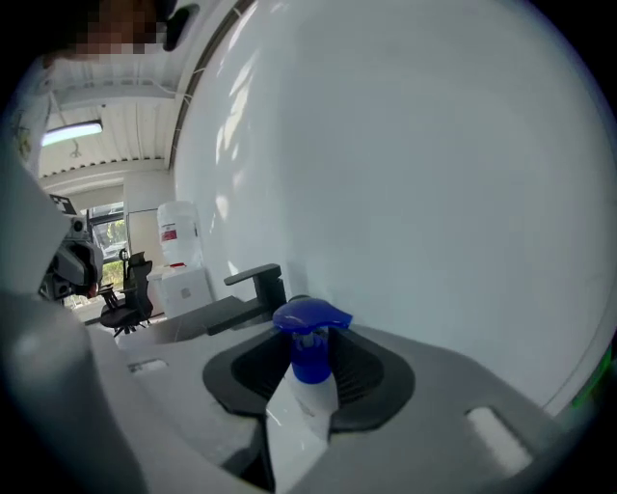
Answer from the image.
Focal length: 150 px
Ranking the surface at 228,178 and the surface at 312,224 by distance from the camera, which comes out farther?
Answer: surface at 228,178
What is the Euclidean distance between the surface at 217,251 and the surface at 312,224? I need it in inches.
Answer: 22.5
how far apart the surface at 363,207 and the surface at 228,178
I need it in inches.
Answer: 17.5
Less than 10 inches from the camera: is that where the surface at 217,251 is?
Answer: no
